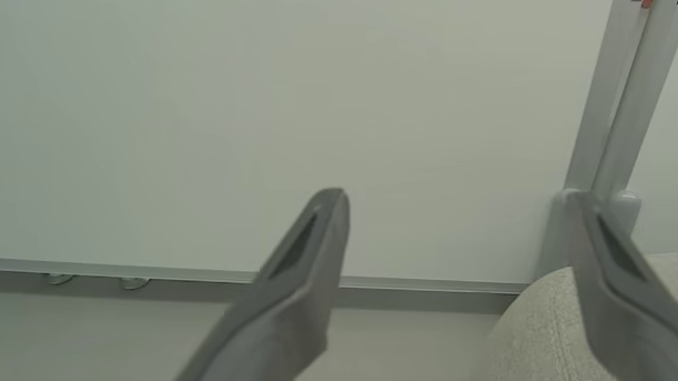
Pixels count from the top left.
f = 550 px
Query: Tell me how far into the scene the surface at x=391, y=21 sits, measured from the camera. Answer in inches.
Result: 20.9 in.
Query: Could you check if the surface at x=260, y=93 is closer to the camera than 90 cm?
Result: Yes
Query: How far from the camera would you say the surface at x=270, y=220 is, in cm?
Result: Estimated at 68.1 cm.
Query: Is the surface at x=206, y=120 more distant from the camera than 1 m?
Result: No
